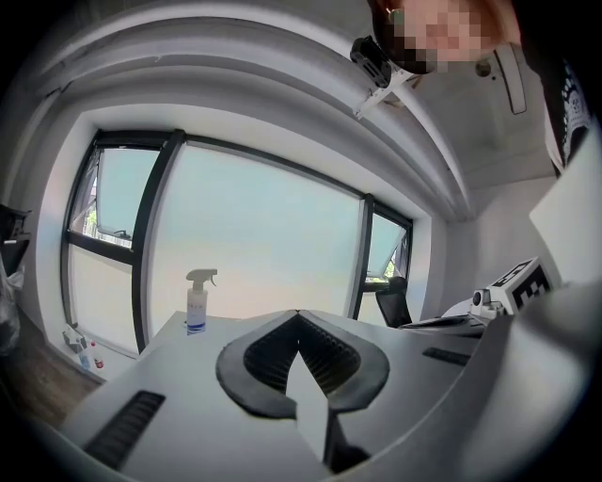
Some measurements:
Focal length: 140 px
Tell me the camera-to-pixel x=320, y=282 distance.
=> 43.9 inches.
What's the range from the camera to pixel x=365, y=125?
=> 29.4 inches.
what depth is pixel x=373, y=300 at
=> 50.0 inches.
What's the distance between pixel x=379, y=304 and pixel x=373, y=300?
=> 10.9 inches.
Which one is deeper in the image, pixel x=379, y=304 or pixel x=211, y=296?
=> Pixel x=379, y=304.
